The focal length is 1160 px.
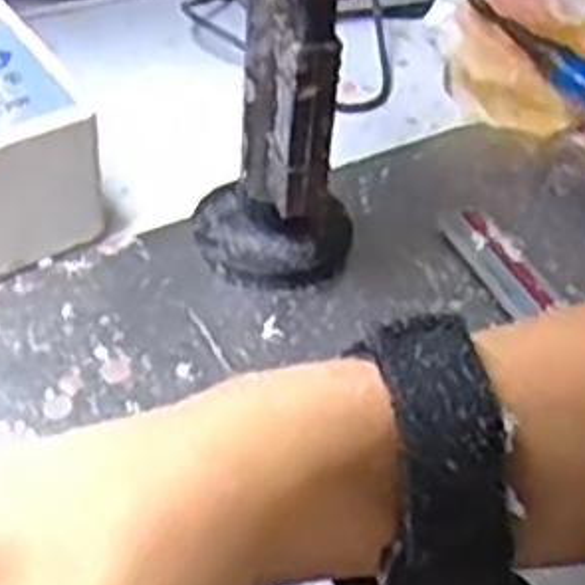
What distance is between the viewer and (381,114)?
19.90 inches

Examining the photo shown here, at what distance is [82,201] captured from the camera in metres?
0.419

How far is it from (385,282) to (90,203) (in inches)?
4.42

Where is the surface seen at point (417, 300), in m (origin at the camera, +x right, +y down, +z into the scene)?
(0.045, 0.003, 0.422)

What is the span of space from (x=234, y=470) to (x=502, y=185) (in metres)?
0.292

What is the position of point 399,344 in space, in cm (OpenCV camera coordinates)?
(2.1, 1.0, 23.1)

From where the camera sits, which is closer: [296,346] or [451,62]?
[296,346]

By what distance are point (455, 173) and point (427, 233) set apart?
4.7cm

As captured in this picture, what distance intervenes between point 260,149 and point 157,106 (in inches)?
5.63

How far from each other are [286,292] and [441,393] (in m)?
0.194

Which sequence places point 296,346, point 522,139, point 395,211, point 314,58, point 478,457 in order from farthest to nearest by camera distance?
point 522,139, point 395,211, point 296,346, point 314,58, point 478,457

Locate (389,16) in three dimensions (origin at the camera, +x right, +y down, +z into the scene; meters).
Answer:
(0.050, -0.142, 0.594)

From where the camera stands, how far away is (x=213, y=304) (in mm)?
411

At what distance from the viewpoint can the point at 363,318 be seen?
1.355 ft

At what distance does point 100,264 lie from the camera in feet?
1.390

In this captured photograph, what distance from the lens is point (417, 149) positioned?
49.5 centimetres

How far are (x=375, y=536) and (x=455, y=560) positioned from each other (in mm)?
17

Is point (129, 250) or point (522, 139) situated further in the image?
point (522, 139)

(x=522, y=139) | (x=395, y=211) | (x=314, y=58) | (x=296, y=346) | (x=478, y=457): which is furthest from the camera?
(x=522, y=139)

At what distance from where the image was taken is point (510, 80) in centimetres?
50.8

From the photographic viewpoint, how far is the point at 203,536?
0.210 meters

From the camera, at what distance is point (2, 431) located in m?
0.357

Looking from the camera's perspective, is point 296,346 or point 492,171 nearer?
point 296,346
